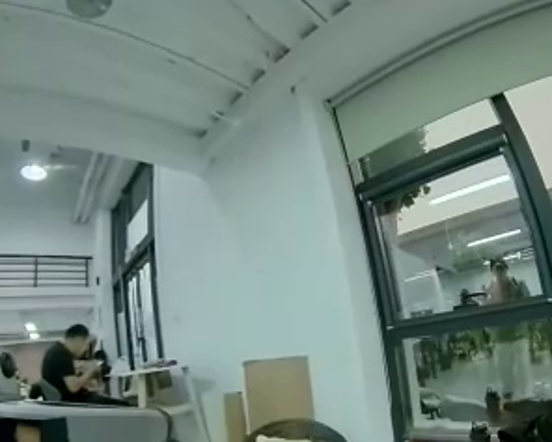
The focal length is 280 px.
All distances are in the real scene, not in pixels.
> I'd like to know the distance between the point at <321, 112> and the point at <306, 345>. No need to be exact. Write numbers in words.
five feet
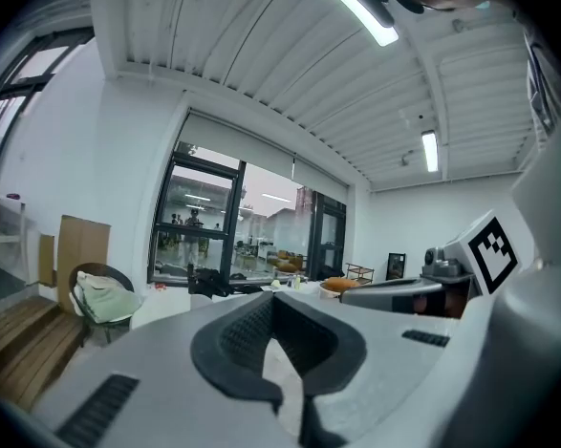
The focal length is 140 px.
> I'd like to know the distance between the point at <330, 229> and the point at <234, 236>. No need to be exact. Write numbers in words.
seven feet
